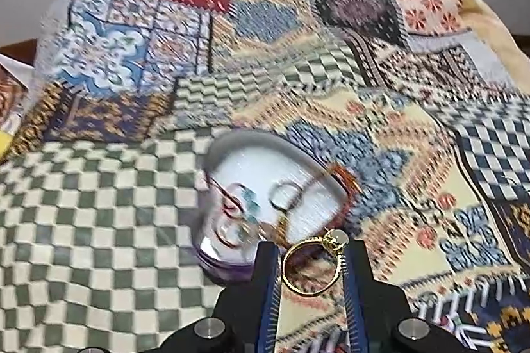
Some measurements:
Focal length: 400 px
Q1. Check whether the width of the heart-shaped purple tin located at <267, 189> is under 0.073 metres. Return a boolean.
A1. False

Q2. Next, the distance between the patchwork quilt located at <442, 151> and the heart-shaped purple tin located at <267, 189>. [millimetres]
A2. 134 millimetres.

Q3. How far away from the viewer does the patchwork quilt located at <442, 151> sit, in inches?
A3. 11.4 inches.

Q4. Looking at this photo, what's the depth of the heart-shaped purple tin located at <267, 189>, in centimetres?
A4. 25.8 centimetres.

